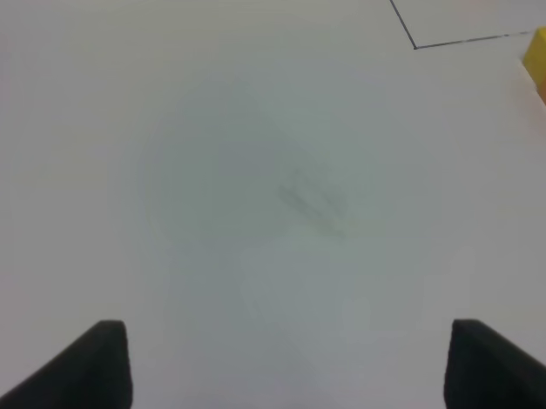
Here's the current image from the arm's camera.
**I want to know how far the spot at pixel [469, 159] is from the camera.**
41.9 cm

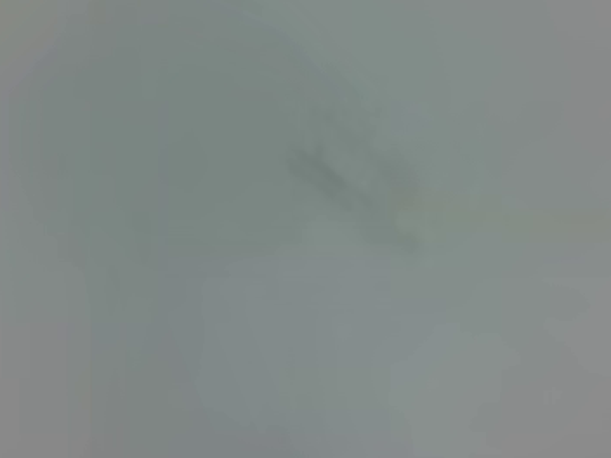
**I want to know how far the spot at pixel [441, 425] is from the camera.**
35.1 cm

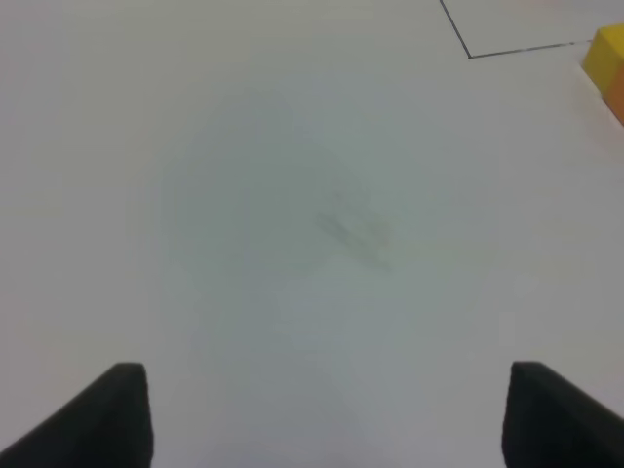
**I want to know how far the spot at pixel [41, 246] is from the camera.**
40.8 cm

